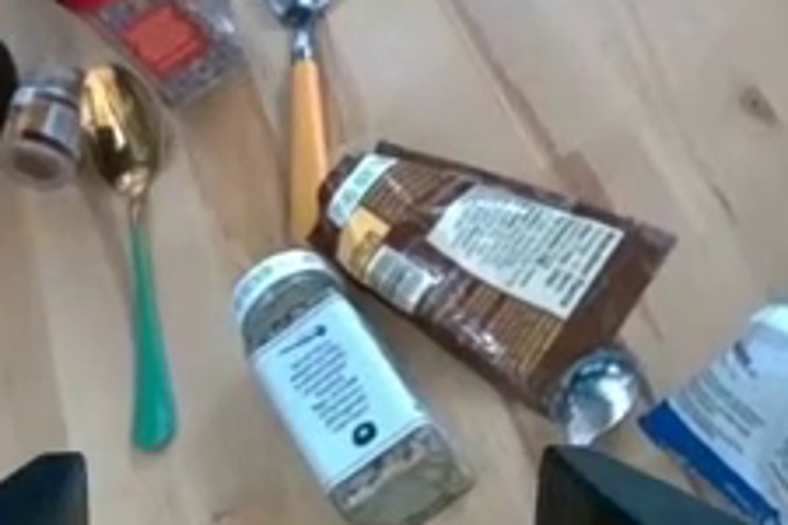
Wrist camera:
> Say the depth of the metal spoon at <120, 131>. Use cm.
54.3 cm.
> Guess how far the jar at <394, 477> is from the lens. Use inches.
Depth: 14.8 in.
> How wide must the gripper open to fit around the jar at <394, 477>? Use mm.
Around 43 mm, I'd say.
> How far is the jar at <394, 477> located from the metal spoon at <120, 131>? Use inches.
Just about 9.6 in.
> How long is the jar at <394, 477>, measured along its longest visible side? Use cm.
around 11.1 cm
